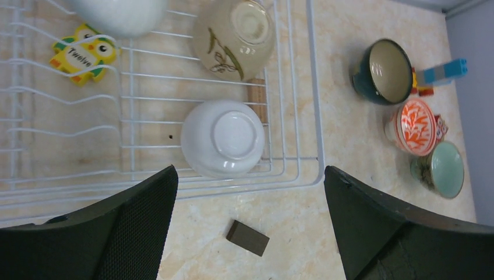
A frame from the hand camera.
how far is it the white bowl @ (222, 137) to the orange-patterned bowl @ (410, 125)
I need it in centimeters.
Approx. 45.5 centimeters
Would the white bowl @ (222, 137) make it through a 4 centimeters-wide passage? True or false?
False
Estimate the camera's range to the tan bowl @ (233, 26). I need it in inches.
Approx. 11.8 inches
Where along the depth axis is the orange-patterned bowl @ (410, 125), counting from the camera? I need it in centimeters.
Approx. 54.1 centimeters
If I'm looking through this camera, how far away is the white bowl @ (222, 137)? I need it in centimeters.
Approx. 29.3 centimeters
